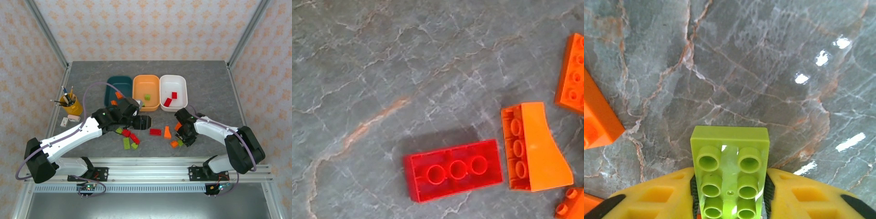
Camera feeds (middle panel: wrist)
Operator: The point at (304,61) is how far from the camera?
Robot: About 0.254 m
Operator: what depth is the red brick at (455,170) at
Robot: About 0.256 m
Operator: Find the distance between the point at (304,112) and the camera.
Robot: About 0.249 m
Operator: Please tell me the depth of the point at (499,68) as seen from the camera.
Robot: About 0.301 m
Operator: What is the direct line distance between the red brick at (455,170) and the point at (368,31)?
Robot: About 0.111 m
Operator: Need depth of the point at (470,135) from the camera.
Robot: About 0.283 m
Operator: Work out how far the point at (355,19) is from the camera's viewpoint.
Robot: About 0.269 m
